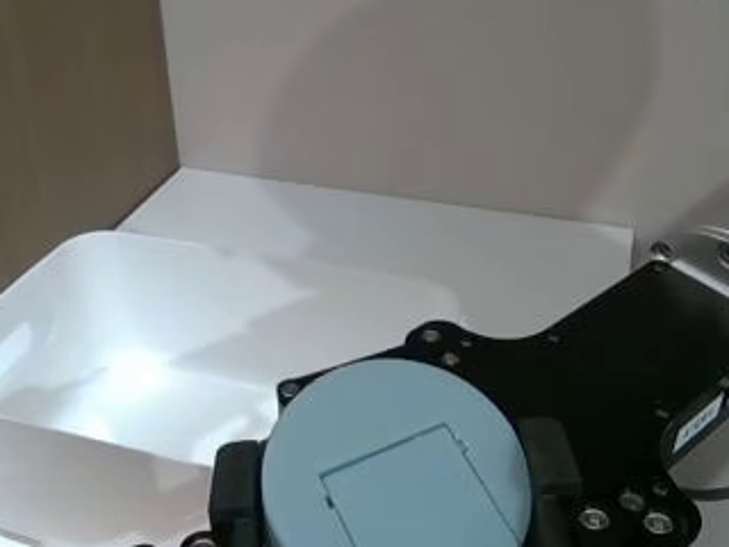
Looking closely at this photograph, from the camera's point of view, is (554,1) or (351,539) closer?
(351,539)

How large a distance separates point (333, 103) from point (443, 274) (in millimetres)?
202

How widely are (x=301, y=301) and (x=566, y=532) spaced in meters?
0.478

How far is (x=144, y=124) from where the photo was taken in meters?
0.884

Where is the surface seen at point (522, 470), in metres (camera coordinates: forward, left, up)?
(0.174, -0.030, -0.037)

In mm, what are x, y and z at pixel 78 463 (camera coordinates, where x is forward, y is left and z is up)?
(498, 155, -102)

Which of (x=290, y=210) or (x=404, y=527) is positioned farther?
(x=290, y=210)

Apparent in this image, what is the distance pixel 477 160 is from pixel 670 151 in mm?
178

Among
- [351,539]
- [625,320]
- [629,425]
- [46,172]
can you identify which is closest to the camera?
[351,539]

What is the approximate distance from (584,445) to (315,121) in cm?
70.6

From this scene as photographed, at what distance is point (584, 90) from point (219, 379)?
405mm

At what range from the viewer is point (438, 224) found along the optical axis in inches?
34.71

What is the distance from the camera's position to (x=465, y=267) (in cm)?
82.3

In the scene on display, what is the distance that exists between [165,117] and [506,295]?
39.9 centimetres

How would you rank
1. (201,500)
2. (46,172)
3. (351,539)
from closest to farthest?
(351,539) → (201,500) → (46,172)

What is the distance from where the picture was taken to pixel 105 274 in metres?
0.660

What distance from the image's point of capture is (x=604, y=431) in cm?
22.2

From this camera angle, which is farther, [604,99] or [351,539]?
[604,99]

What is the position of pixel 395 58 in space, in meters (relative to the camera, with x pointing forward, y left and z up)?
(0.827, -0.029, 0.202)

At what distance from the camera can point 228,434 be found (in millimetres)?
645

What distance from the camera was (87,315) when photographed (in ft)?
2.185

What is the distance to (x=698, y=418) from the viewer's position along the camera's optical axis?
238 mm

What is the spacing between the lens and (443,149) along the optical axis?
2.845 feet
